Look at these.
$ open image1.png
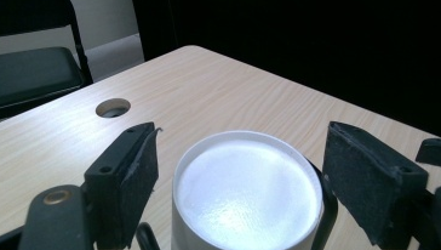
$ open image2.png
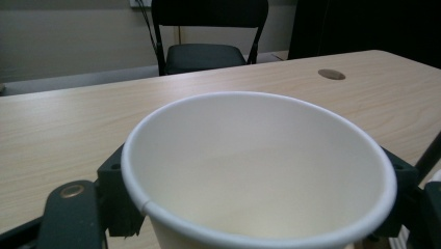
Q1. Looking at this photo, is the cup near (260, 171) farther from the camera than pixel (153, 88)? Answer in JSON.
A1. {"answer": false}

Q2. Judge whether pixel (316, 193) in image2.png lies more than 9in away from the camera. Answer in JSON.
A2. {"answer": false}

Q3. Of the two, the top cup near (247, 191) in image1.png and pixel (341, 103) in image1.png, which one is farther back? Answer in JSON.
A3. {"answer": "pixel (341, 103) in image1.png"}

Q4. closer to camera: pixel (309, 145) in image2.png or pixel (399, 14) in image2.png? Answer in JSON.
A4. {"answer": "pixel (309, 145) in image2.png"}

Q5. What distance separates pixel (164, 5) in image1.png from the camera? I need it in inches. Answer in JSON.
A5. {"answer_in": 51.2}

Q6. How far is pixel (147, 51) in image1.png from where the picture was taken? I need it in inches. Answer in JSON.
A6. {"answer_in": 55.3}

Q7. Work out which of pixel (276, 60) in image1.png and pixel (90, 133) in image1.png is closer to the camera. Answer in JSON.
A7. {"answer": "pixel (90, 133) in image1.png"}

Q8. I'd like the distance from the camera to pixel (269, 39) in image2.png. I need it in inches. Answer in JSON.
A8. {"answer_in": 64.6}

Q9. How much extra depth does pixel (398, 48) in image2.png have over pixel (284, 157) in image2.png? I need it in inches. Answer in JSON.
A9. {"answer_in": 37.4}

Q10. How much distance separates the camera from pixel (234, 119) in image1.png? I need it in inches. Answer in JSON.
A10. {"answer_in": 14.7}

